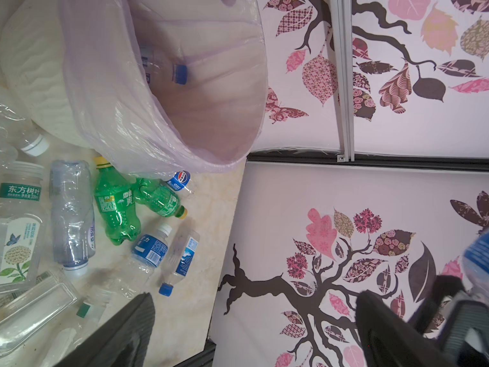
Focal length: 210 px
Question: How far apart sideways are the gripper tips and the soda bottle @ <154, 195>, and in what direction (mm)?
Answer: left 213

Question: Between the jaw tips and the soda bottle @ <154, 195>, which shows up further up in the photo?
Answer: the soda bottle @ <154, 195>

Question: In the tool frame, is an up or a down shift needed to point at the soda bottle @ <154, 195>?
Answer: down

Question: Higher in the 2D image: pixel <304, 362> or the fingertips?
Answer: the fingertips

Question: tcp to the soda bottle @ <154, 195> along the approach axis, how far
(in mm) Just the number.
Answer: 354

